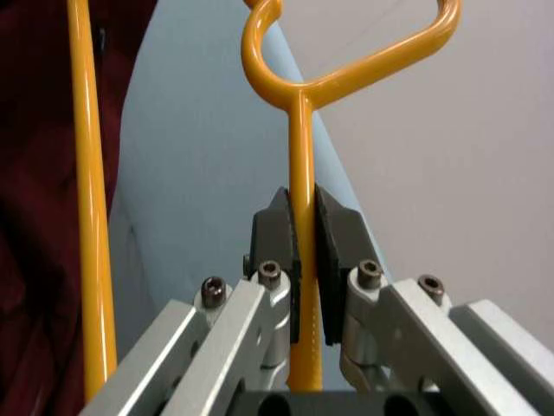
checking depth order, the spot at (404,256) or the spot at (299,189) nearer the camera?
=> The spot at (299,189)
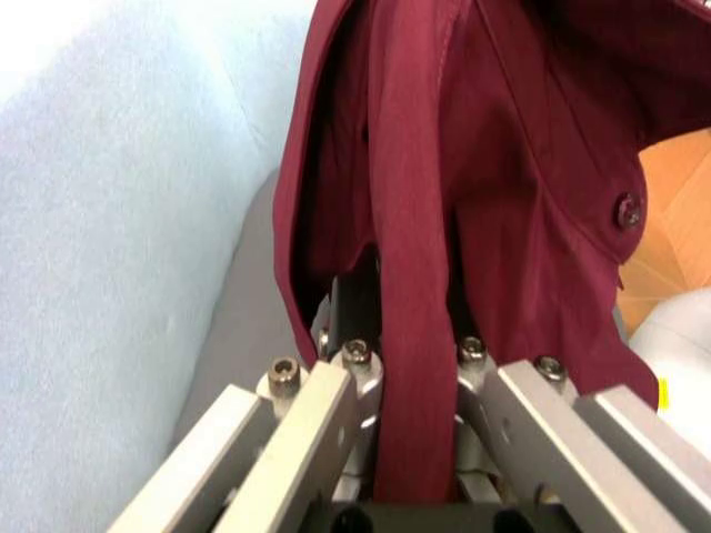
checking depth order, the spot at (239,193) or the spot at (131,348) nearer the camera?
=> The spot at (131,348)
